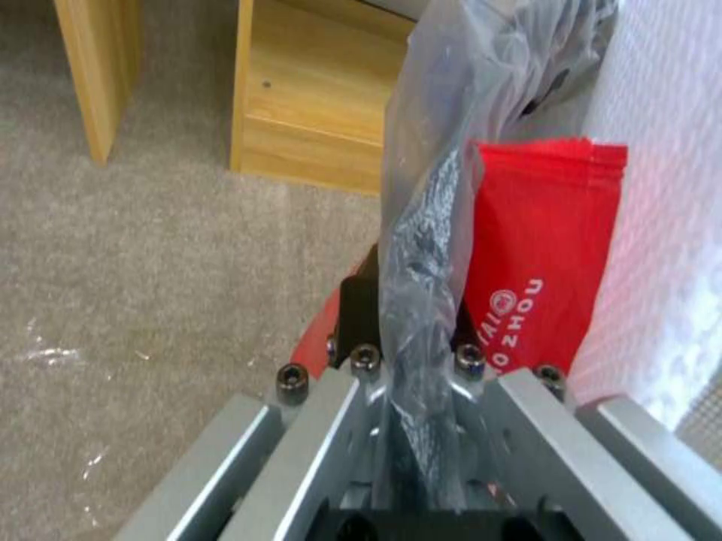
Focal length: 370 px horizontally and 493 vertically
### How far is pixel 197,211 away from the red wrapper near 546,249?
around 53.6 cm

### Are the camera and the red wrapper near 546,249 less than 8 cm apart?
no

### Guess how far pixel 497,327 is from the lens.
around 13.5 cm

